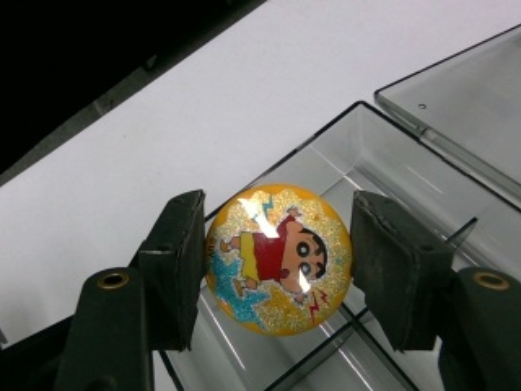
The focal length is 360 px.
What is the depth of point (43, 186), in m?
0.249
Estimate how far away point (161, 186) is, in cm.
21.8
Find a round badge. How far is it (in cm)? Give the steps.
Pixel: (279, 254)
Edge pixels: (279, 184), (279, 334)
Size in the image = 334 - 184 = 150 px
True size: about 3.8 cm
Depth = focal length * true size / size in the image = 360 * 3.8 / 150 = 9.1 cm
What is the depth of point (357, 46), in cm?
22.7
